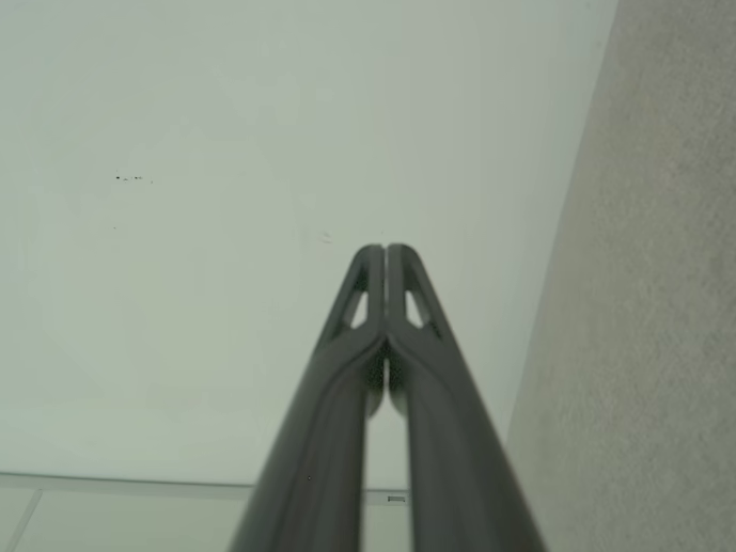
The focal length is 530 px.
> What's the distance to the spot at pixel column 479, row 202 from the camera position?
The spot at pixel column 479, row 202 sits about 0.655 m away.
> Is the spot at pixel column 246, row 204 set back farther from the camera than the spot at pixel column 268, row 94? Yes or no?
yes
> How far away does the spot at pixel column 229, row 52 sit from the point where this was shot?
It's about 0.562 m away.
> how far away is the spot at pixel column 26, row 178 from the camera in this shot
Looks like 0.653 m.
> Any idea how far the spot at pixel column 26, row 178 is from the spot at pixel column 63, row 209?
They're about 0.056 m apart.
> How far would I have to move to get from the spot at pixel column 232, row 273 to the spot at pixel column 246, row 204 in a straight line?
Estimated: 0.124 m.
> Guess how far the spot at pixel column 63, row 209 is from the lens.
It's 0.681 m away.
